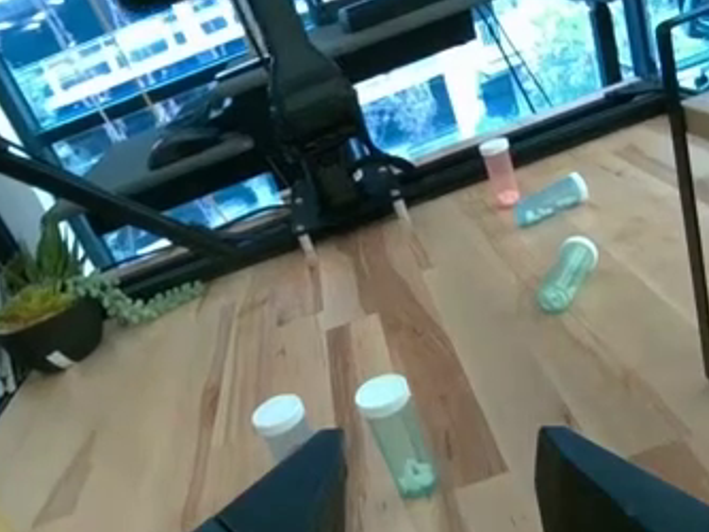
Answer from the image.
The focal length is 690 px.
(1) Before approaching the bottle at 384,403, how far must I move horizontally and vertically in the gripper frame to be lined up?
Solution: left by 1.3 centimetres, down by 8.9 centimetres
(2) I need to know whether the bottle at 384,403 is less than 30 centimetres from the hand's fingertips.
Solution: yep
